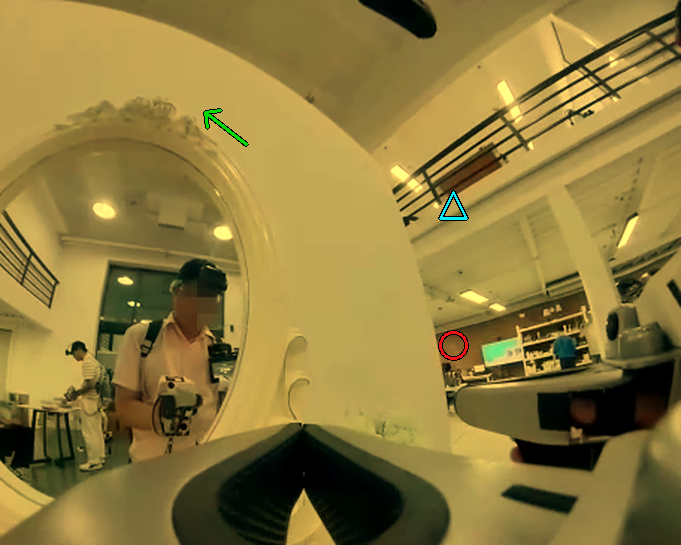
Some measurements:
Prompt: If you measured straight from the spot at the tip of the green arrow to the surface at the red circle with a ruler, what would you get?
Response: Roughly 20.9 ft

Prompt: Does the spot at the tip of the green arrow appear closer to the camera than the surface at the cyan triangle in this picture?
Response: Yes

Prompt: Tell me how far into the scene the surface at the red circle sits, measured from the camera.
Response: Roughly 17.9 ft

